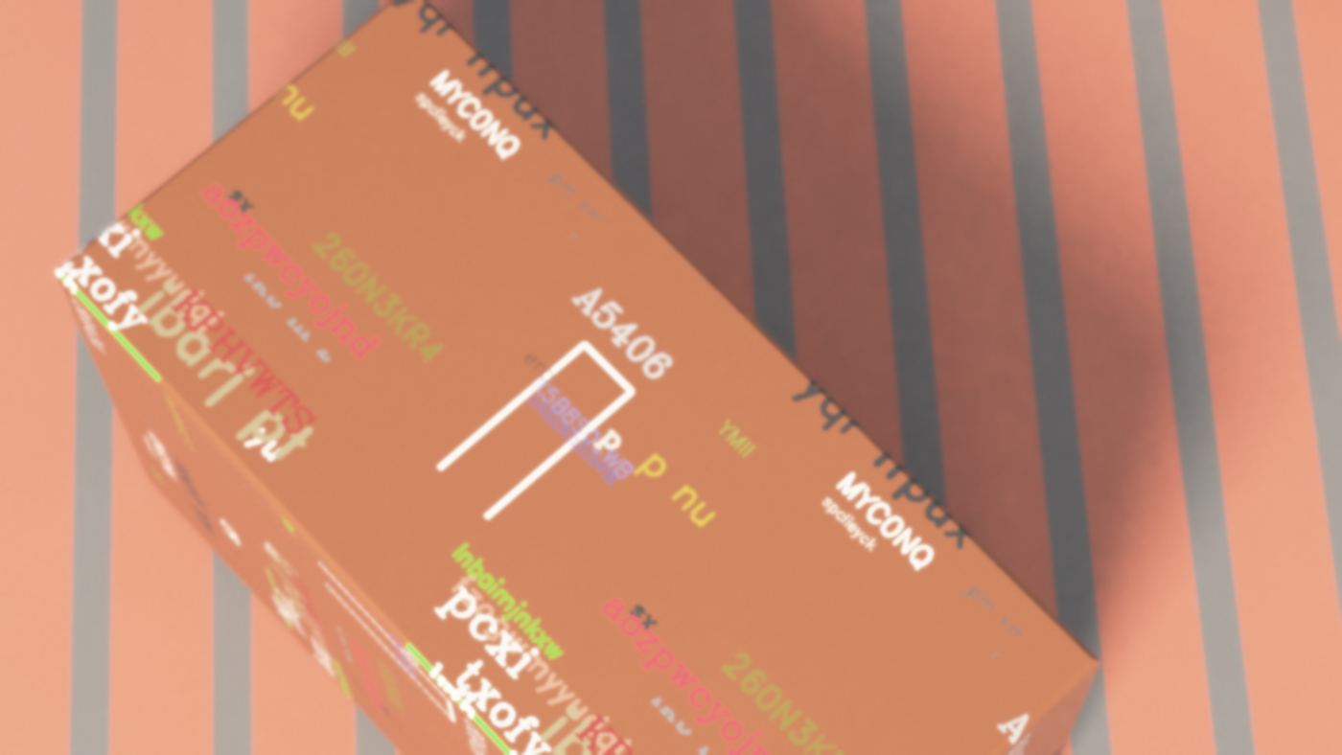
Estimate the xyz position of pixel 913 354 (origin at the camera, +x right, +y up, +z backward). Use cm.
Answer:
(3.5, 0.3, -45.5)

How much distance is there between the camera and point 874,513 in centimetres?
36.7

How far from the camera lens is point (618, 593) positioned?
363 millimetres

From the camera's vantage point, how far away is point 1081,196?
46.4cm

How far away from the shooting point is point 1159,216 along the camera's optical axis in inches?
18.22

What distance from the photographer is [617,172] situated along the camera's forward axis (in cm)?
46.6

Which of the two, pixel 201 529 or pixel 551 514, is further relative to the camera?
pixel 201 529

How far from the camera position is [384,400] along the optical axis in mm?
372

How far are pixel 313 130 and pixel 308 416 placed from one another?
0.04m

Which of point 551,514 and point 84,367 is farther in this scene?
point 84,367

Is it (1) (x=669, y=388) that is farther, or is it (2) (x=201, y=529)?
(2) (x=201, y=529)

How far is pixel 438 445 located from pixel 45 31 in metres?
0.14

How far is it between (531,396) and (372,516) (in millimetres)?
23

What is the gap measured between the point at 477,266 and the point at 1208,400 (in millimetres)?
125

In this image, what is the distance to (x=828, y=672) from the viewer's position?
0.36 m

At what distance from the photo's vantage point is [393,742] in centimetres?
43.1

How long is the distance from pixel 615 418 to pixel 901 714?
0.158 feet

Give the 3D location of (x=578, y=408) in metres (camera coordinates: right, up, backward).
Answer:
(-0.011, -0.004, -0.372)

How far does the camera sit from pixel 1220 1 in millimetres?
476

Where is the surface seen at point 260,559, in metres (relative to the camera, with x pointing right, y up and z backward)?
(-0.053, -0.023, -0.410)

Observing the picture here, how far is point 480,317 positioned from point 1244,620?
127mm
